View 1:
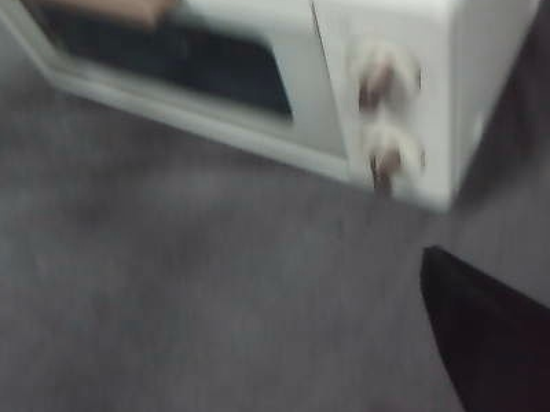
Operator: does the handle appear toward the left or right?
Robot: left
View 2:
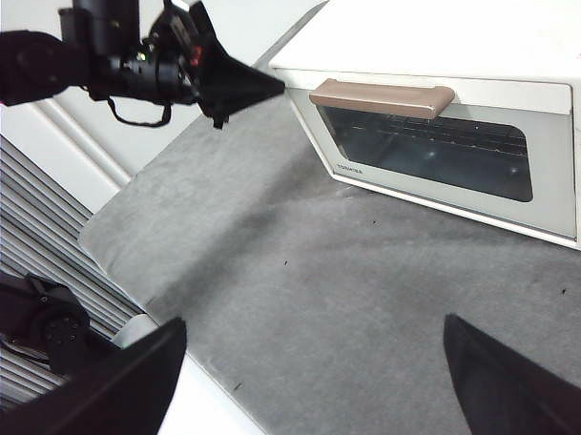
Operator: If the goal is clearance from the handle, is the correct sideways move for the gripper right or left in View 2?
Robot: left
